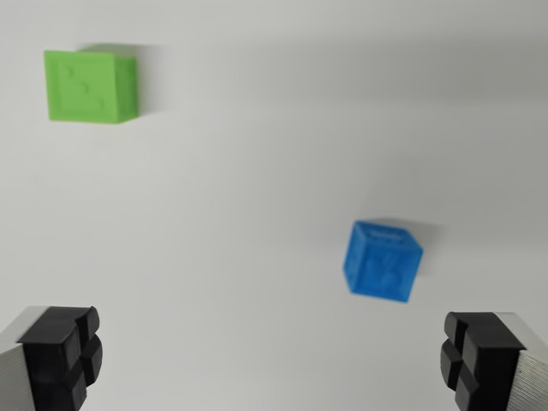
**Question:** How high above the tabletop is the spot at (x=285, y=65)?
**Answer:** 0.0 inches.

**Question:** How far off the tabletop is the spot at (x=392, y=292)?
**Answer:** 1.8 inches.

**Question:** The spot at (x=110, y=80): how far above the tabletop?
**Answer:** 2.1 inches.

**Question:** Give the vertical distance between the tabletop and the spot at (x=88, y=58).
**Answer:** 2.1 inches.

